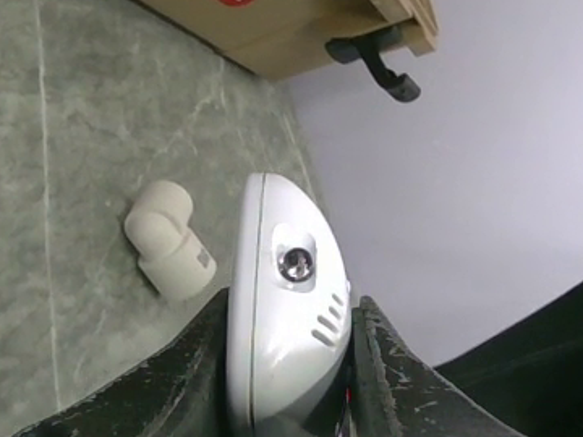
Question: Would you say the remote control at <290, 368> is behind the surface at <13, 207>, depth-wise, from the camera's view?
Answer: No.

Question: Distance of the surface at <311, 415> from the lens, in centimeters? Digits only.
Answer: 11.5

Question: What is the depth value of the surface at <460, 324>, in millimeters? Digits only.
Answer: 761

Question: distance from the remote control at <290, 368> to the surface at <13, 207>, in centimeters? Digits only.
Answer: 26.9

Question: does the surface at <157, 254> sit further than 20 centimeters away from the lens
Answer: Yes.

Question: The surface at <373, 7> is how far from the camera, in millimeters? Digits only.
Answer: 537

